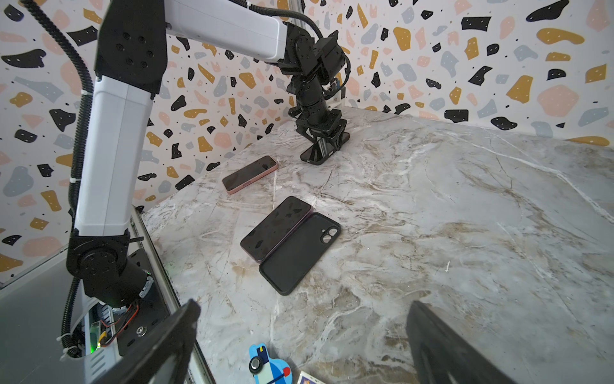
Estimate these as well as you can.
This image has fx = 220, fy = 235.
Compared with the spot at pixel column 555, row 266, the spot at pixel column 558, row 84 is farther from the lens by 6 inches.
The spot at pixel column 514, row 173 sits 16 inches from the camera.
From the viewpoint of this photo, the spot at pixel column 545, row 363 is 9 inches away.
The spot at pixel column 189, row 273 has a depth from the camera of 16 inches.
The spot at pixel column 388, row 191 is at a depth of 17 inches.
